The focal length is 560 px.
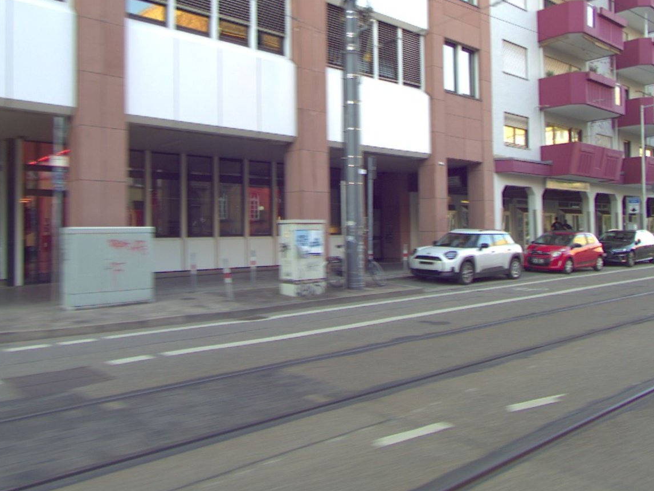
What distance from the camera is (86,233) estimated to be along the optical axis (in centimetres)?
1051

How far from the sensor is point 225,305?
11.2 m

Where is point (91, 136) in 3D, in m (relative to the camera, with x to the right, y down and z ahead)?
(-4.88, -2.16, 11.14)

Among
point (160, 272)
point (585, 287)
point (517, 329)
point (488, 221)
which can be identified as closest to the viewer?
point (517, 329)

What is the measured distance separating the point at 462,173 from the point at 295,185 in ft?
31.5

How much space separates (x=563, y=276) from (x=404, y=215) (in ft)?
25.8

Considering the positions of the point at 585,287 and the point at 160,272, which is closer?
the point at 585,287

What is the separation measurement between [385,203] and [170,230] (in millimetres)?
10509

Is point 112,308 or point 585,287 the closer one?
point 112,308

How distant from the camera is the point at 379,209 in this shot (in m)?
24.9

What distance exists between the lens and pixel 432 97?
19319mm

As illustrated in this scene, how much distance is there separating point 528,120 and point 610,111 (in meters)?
4.63

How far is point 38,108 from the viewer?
10.6m

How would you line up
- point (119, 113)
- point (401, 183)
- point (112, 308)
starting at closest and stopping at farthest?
point (112, 308), point (119, 113), point (401, 183)

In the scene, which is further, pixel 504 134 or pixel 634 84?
pixel 634 84

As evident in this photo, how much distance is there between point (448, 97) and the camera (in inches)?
784

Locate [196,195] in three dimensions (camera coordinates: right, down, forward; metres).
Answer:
(-4.99, -1.83, 20.90)

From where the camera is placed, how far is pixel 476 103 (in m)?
21.2

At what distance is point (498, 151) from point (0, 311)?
18.4 metres

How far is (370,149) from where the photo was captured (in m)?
17.5

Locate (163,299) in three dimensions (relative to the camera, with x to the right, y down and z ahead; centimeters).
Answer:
(-340, 108, 1150)

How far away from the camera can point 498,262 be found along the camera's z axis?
17952mm

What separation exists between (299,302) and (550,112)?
713 inches
